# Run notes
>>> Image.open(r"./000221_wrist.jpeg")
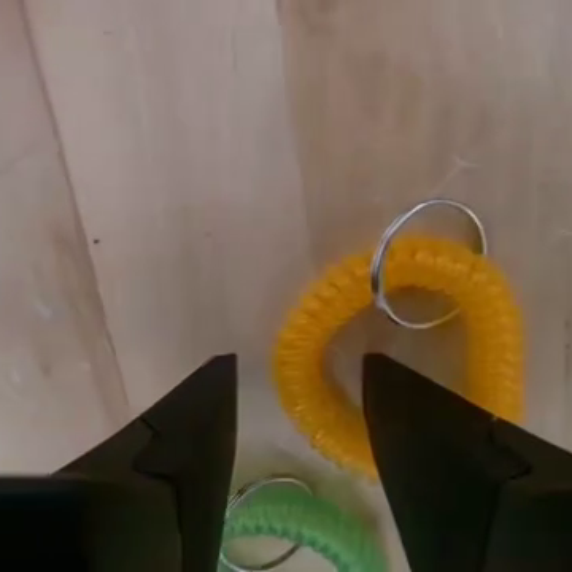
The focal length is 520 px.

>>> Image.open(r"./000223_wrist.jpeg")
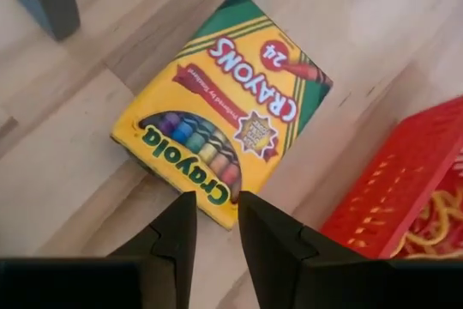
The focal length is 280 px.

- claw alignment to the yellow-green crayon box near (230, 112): 0.007 m right / 0.030 m up.
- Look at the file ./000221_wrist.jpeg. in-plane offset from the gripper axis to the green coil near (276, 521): 0.006 m left / 0.030 m down.
